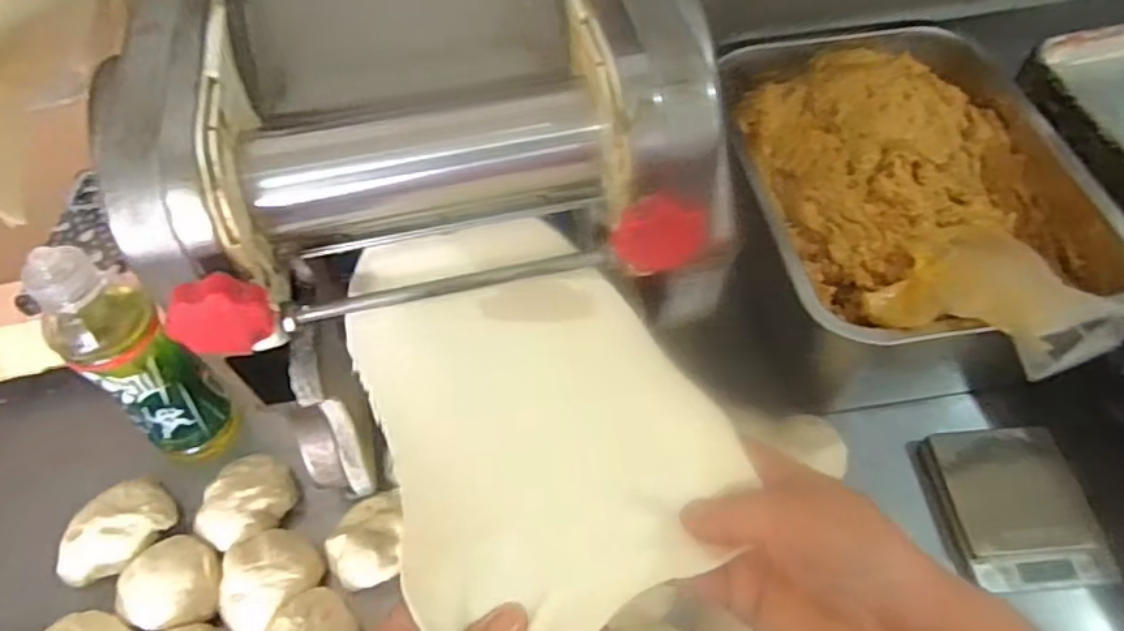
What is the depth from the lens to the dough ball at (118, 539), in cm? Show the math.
Edge pixels: (57, 575), (163, 486)
Real span across the line of sight ≈ 11.0 cm
Span in the image = √((163 - 57)² + (575 - 486)²) = 138 px
Focal length ≈ 740 px
Distance from the camera = focal length · real span / span in the image = 740 · 11.0 / 138 = 59.0 cm
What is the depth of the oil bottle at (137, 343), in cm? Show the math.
Edge pixels: (35, 247), (223, 450)
Real span across the line of sight ≈ 20.7 cm
Span in the image = √((223 - 35)² + (450 - 247)²) = 277 px
Distance from the camera = focal length · real span / span in the image = 740 · 20.7 / 277 = 55.3 cm
